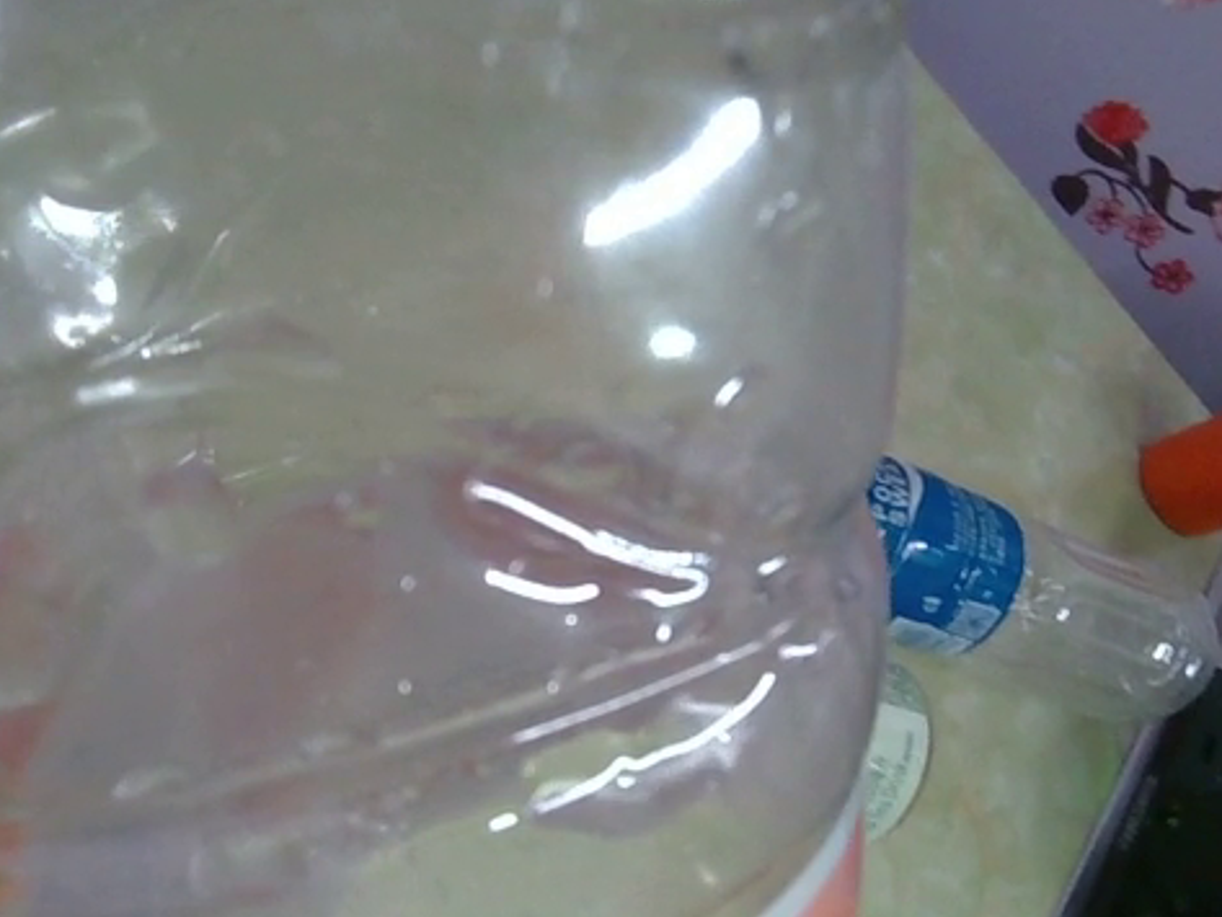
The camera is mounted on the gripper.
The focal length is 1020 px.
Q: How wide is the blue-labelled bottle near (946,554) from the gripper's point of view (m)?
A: About 0.052 m.
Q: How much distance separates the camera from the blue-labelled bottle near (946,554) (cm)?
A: About 33.6 cm.
